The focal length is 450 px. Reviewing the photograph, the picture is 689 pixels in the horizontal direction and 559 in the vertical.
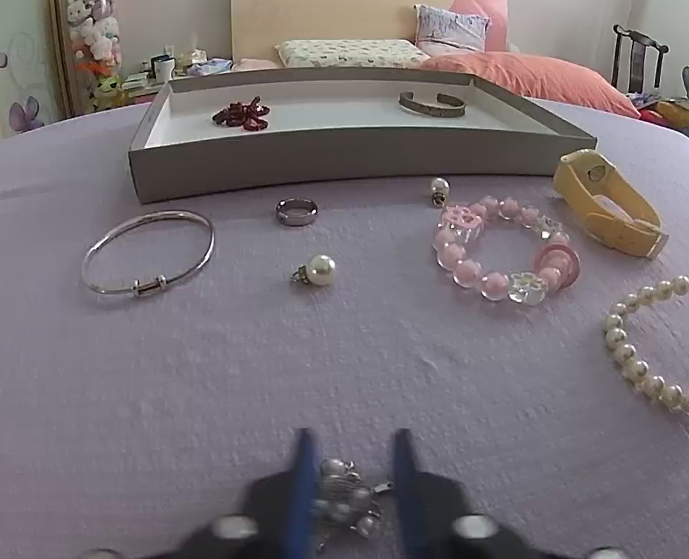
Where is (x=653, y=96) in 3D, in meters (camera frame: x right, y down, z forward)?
(1.750, -1.129, 1.948)

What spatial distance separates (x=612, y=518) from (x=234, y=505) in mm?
116

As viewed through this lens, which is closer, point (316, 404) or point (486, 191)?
point (316, 404)

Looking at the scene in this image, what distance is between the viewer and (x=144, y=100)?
5.650ft

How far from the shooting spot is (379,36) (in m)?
2.07

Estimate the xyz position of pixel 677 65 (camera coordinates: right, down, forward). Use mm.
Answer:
(2063, -1456, 1984)

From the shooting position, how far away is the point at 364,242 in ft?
0.70

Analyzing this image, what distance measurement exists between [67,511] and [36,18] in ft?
7.20

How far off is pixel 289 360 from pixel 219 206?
122mm

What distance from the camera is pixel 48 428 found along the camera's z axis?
12.3cm

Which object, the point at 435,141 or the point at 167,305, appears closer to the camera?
the point at 167,305

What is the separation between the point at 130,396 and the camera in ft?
0.45

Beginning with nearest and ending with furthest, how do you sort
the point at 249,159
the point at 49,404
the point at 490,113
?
the point at 49,404 → the point at 249,159 → the point at 490,113

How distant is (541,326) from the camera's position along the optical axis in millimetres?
173

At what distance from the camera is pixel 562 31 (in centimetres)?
228.7

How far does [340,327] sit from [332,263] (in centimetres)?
3.1

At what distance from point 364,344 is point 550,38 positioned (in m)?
2.97

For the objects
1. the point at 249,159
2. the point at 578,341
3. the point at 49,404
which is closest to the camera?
the point at 49,404

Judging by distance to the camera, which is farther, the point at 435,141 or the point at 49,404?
the point at 435,141

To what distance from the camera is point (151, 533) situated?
0.10 meters

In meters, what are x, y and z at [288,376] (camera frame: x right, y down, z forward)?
(-0.019, 0.033, 0.148)

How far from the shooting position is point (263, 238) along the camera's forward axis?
215 mm

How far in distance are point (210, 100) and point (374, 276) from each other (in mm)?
300
